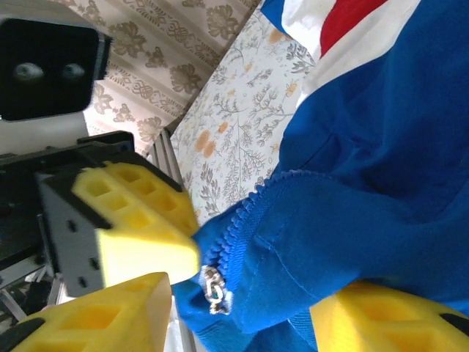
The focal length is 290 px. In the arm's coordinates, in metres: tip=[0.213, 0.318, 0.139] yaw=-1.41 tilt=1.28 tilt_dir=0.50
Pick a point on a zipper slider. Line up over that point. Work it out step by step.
Zipper slider: pixel (213, 288)
Going straight down, the gripper lands at: (240, 284)
Gap right in the picture ~ -0.017 m
Gap up in the picture ~ 0.004 m
Picture right, in the arm's axes = (cos(yaw), sin(yaw)) = (cos(-1.41), sin(-1.41)) = (0.160, -0.987)
Picture up, in the arm's axes = (-sin(yaw), cos(yaw)) = (0.987, 0.160)
Move = gap right * picture right + gap up * picture up = -0.017 * (0.160, -0.987) + 0.004 * (0.987, 0.160) = (0.001, 0.017) m
New position = tip + move = (0.213, 0.318) + (0.001, 0.017) = (0.214, 0.335) m
Distance to move = sqrt(0.001**2 + 0.017**2) = 0.017 m
Lined up to begin with (within 0.02 m)? 0.017 < 0.02, so yes
